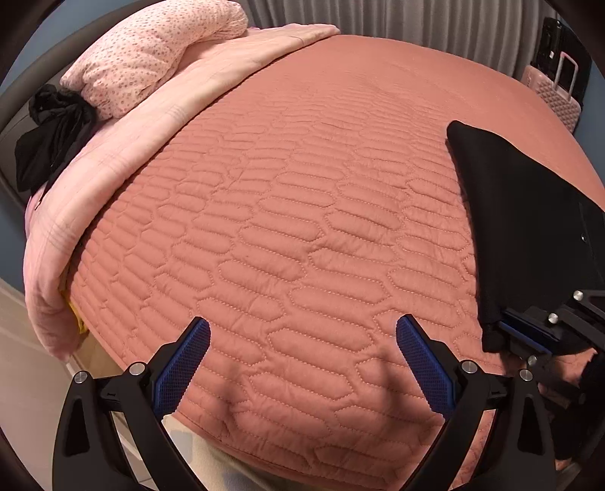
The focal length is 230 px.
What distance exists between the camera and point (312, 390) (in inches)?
5.65

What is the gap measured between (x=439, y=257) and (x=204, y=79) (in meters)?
0.60

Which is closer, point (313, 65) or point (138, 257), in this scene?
point (138, 257)

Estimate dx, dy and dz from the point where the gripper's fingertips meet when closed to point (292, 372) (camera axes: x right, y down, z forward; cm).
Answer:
(-1.0, 4.6, 1.7)

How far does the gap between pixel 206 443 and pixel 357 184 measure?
0.886ft

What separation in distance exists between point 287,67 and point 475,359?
0.69m

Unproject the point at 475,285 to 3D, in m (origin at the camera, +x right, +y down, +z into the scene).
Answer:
(0.153, 0.026, 0.170)

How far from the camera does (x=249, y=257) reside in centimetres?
19.4

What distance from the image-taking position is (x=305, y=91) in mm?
363

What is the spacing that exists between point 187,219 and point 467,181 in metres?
0.32

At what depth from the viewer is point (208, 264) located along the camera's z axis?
19.2 cm

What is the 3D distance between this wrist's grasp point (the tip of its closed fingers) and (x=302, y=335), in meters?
0.04

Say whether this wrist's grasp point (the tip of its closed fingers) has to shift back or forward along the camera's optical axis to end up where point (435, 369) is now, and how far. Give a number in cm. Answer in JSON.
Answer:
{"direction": "back", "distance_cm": 6.0}

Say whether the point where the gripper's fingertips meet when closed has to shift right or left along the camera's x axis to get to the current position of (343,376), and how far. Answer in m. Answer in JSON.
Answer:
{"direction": "right", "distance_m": 0.026}

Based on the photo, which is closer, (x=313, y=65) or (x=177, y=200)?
(x=177, y=200)

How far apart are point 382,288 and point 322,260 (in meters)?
0.05

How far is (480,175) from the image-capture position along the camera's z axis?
203 millimetres

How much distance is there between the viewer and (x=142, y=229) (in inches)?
8.65

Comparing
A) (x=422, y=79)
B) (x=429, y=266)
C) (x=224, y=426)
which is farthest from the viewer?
(x=422, y=79)

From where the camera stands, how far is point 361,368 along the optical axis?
0.488 feet

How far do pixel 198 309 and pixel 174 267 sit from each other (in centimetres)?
5.2

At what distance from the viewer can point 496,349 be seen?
0.449 feet

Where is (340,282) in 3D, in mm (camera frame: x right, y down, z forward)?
(26, 20, 181)

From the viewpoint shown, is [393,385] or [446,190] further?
[446,190]

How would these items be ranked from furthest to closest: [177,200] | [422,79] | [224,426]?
[422,79] > [177,200] > [224,426]

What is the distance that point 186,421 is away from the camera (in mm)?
128

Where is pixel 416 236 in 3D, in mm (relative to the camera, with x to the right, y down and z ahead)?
(100, -18, 195)
